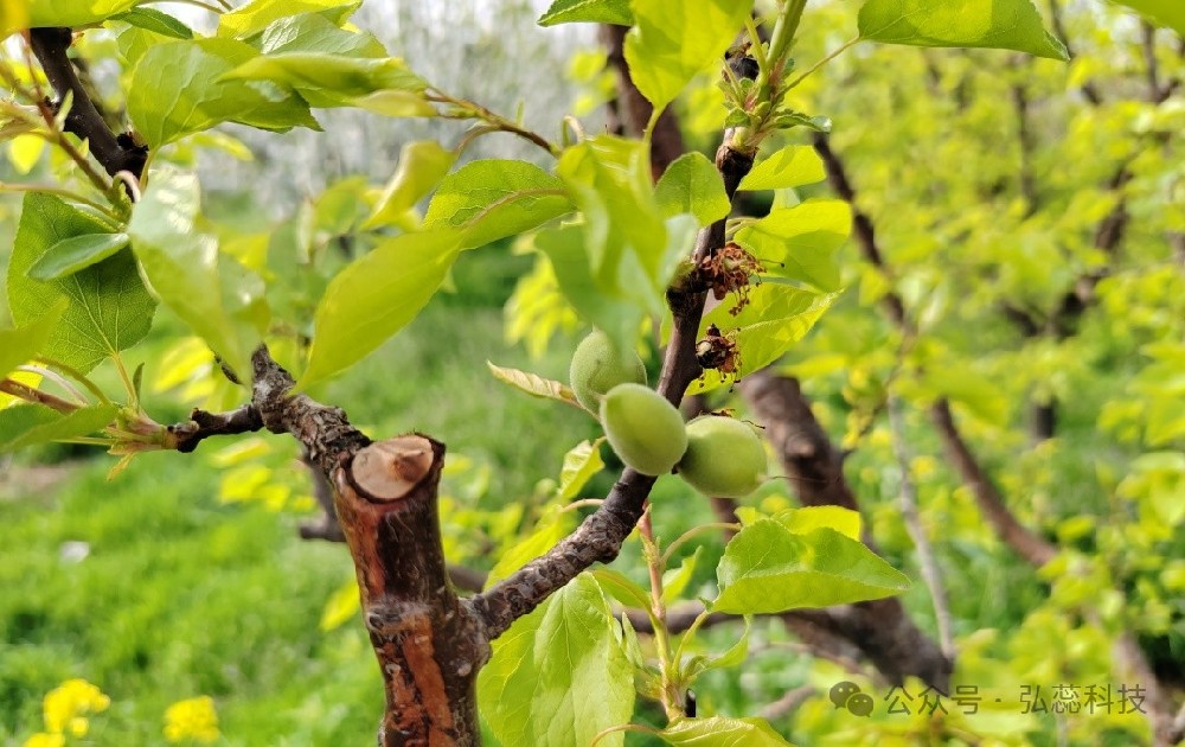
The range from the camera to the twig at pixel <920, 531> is 27.8 inches.
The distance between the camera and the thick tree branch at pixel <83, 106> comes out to 13.6 inches.
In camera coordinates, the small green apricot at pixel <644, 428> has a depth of 11.5 inches.
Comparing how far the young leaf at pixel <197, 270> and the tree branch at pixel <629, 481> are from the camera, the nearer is the young leaf.
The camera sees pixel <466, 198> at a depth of 12.2 inches.
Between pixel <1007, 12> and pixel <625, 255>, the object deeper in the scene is pixel <1007, 12>.
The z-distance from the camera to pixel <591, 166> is 10.1 inches.
